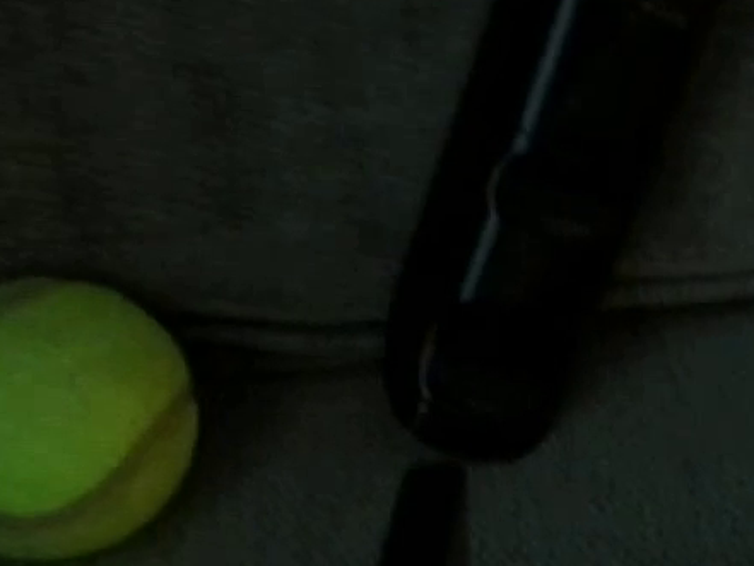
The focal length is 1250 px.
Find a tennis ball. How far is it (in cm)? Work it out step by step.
Pixel: (41, 390)
Opposite edges: (45, 279), (45, 558)
Span in the image = 558 - 279 = 279 px
Real span ~ 6.0 cm
Depth = focal length * real span / span in the image = 1250 * 6.0 / 279 = 26.9 cm
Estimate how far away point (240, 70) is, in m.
0.271
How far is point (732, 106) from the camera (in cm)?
30.3
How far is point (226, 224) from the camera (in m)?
0.284
